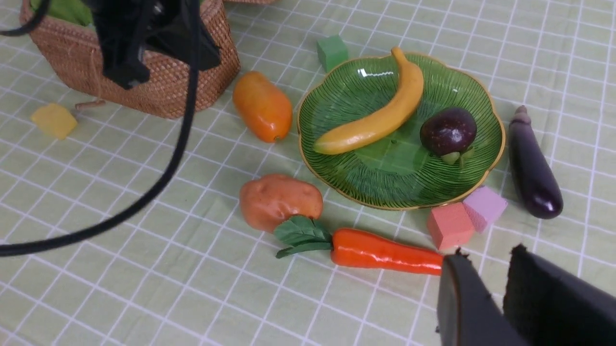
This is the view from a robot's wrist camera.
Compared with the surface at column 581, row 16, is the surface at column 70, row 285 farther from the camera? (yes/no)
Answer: no
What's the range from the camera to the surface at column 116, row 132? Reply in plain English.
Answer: The image puts the surface at column 116, row 132 at a depth of 61 cm.
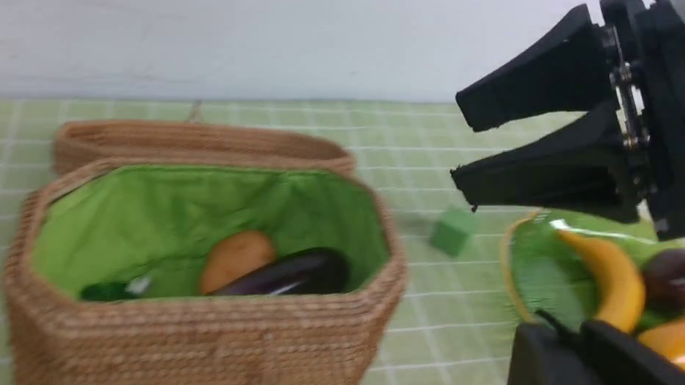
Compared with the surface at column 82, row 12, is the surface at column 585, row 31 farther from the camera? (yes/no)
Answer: no
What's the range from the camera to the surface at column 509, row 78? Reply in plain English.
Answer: The image puts the surface at column 509, row 78 at a depth of 32 cm.
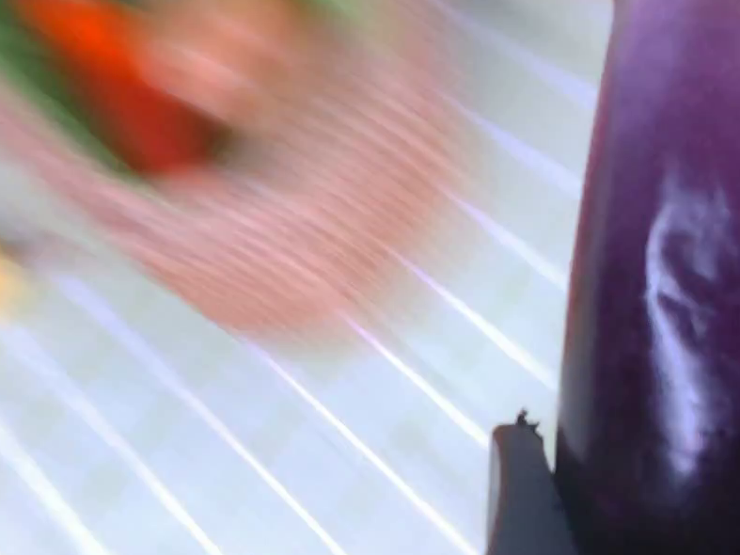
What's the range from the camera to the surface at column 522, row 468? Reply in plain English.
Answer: The image puts the surface at column 522, row 468 at a depth of 10 cm.
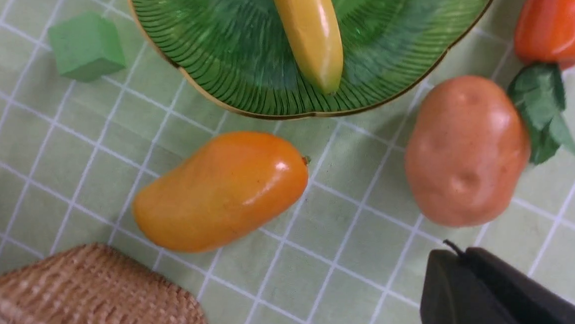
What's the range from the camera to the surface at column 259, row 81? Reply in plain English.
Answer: The image puts the surface at column 259, row 81 at a depth of 32 cm.
